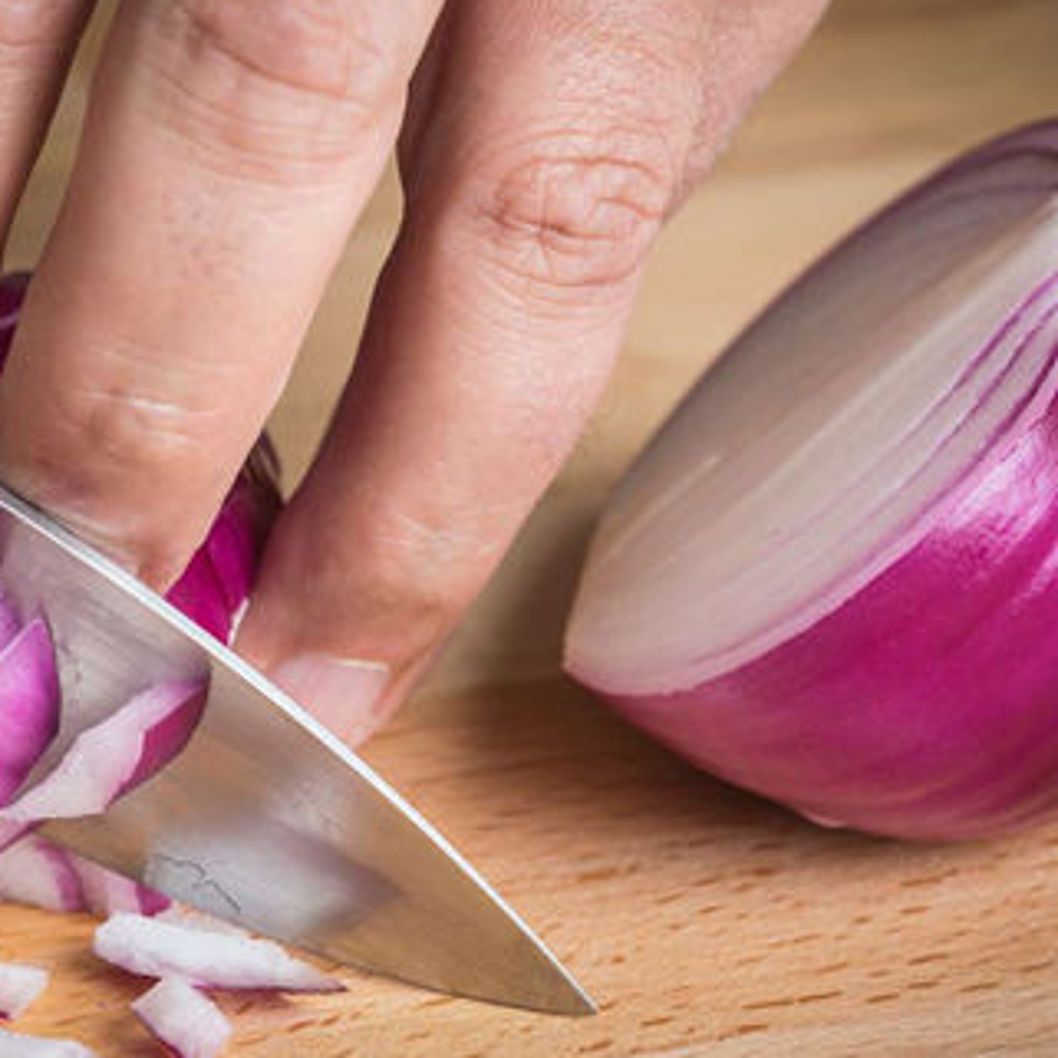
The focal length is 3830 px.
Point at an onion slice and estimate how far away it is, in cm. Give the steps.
Location: (202, 957)
Opposite edges: (97, 934), (344, 987)
Size in the image = sqrt((344 - 97)^2 + (987 - 934)^2) = 253 px
Actual size: about 1.9 cm
Distance from the camera = focal length * actual size / size in the image = 3830 * 1.9 / 253 = 28.8 cm
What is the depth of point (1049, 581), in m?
0.288
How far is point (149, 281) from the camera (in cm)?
27.3
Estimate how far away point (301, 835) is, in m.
0.286
